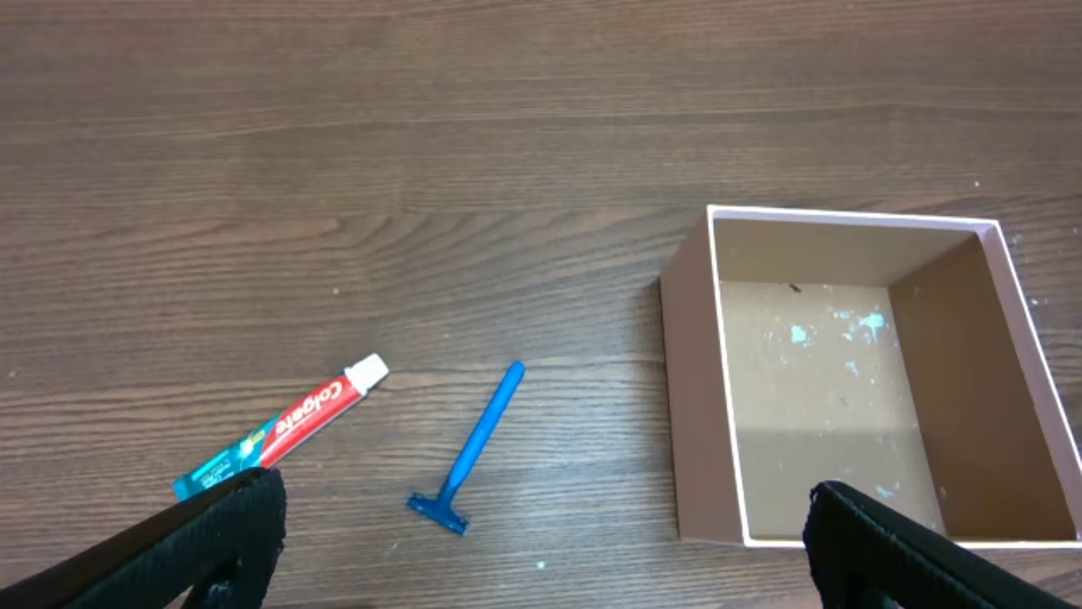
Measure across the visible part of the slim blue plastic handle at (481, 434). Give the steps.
Actual size: about 10.0 cm
Opposite edges: (443, 501), (521, 364)
Apparent size = sqrt((521 - 443)^2 + (501 - 364)^2) = 158 px
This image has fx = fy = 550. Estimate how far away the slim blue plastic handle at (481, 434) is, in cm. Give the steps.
Depth = focal length * actual size / apparent size = 550 * 10.0 / 158 = 34.8 cm
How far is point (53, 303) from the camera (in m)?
0.378
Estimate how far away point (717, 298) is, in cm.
30.3
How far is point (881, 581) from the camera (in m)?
0.075
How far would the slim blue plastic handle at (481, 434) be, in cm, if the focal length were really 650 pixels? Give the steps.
Depth = focal length * actual size / apparent size = 650 * 10.0 / 158 = 41.1 cm
